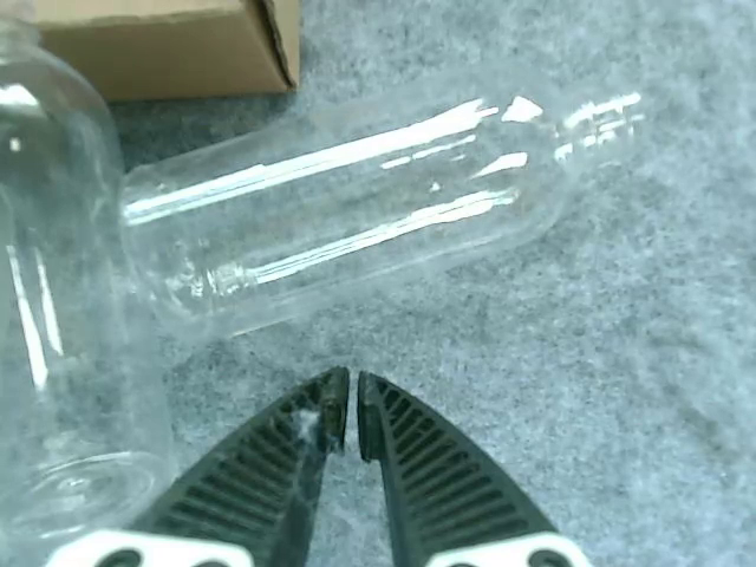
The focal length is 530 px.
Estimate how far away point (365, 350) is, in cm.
13.7
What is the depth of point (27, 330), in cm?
14.2
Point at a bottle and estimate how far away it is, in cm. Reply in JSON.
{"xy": [253, 229], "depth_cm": 14.3}
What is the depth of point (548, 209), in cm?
14.0
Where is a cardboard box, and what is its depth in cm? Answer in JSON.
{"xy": [137, 47], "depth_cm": 11.8}
